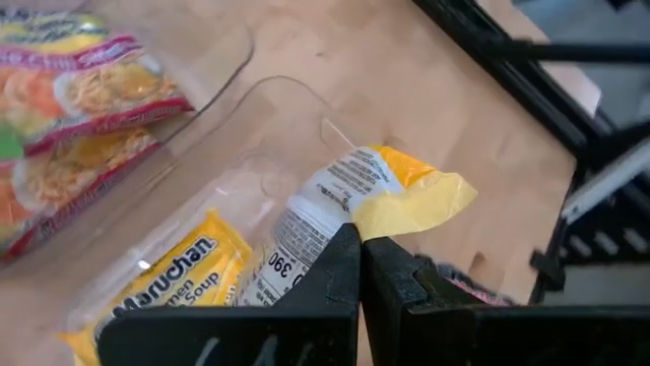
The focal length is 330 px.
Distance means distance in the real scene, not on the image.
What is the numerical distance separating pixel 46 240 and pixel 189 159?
0.122m

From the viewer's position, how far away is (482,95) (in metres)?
0.479

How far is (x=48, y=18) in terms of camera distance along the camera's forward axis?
241 millimetres

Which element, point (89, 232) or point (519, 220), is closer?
point (89, 232)

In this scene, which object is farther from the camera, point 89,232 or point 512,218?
point 512,218

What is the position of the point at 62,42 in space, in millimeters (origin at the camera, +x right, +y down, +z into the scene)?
(-194, -105, 237)

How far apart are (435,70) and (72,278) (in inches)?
18.32

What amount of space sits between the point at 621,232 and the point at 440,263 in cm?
40.0

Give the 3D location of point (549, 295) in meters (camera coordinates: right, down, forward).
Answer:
(0.314, 0.154, 0.461)

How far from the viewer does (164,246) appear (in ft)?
0.896

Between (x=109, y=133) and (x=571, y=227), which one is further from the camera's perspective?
(x=571, y=227)

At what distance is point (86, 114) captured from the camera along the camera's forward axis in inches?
8.71

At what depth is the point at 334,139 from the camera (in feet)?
1.203

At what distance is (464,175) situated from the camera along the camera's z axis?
0.421 metres

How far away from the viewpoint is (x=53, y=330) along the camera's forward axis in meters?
0.236

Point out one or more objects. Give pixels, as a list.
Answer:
- yellow Maruchan noodle packet [366,188]

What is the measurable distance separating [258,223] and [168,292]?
0.098 metres

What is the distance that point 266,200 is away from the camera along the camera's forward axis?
319mm
